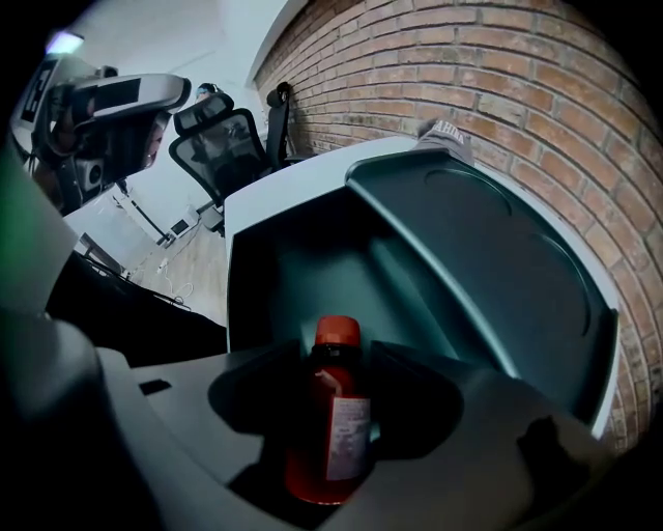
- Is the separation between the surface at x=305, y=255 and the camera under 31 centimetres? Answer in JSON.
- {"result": true}
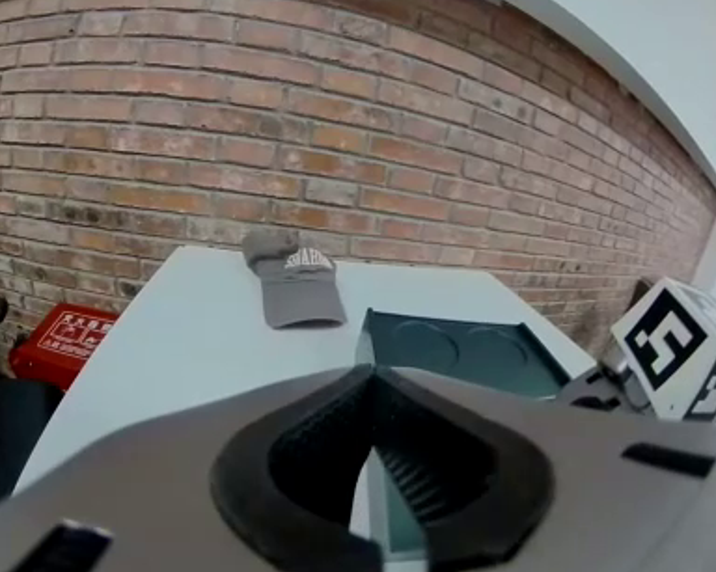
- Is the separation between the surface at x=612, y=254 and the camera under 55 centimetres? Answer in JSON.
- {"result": false}
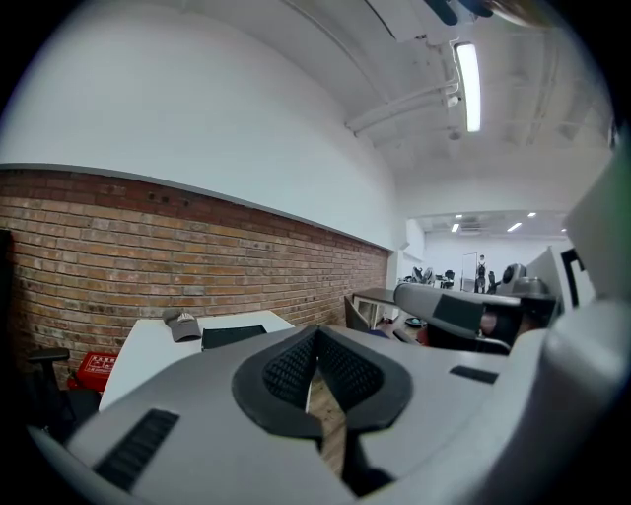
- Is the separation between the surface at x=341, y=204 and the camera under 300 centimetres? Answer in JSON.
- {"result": true}
